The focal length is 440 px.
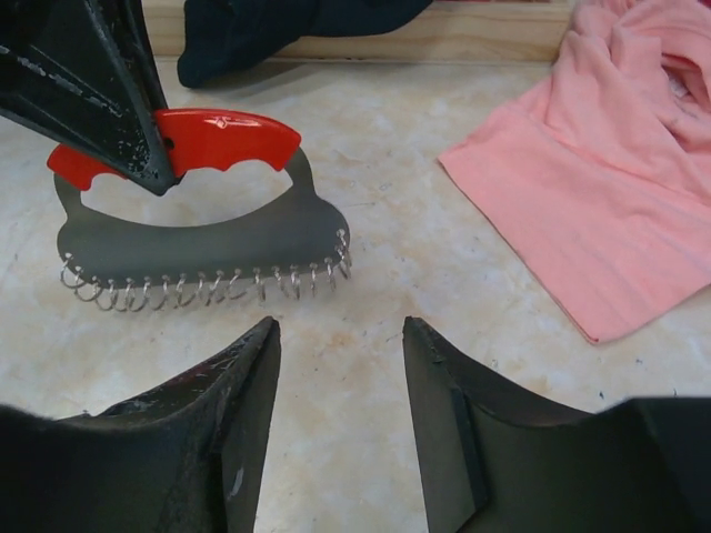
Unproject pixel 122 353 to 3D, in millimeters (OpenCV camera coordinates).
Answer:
(-135, 48, 250)

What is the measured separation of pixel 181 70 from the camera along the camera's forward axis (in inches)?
14.94

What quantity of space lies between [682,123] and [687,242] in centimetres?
10.4

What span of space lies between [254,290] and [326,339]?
57 mm

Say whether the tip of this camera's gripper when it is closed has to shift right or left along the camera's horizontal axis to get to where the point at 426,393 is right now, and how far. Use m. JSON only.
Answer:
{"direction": "right", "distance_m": 0.021}

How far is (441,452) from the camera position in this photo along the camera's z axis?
9.0 cm

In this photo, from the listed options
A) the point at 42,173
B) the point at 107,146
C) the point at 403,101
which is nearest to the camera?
the point at 107,146

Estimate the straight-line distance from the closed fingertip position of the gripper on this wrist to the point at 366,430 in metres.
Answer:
0.102

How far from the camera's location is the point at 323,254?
0.218m

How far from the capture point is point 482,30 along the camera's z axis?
1.303 ft

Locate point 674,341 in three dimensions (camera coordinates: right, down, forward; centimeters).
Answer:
(19.3, 4.3, 26.0)

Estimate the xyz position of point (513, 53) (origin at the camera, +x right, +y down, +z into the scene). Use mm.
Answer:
(153, -208, 415)

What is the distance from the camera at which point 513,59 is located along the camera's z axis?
420mm

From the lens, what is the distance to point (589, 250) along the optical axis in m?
0.294

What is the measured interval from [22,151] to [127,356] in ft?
0.724

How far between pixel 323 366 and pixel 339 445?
0.144 ft

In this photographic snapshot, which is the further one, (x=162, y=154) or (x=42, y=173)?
(x=42, y=173)

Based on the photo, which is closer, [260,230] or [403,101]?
[260,230]

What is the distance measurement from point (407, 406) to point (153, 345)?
0.150m

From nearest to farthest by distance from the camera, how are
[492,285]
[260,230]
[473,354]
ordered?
[260,230], [473,354], [492,285]

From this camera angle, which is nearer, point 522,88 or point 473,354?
point 473,354

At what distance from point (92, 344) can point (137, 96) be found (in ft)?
0.505

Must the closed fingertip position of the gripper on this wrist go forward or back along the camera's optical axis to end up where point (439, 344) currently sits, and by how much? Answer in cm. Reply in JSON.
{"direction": "back", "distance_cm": 3.4}

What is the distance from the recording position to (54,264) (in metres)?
0.284

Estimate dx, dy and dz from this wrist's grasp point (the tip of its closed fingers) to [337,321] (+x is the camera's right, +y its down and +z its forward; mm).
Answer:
(-7, 11, 115)

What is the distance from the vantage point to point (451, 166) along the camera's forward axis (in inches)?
13.21

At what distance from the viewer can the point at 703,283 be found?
0.899 feet
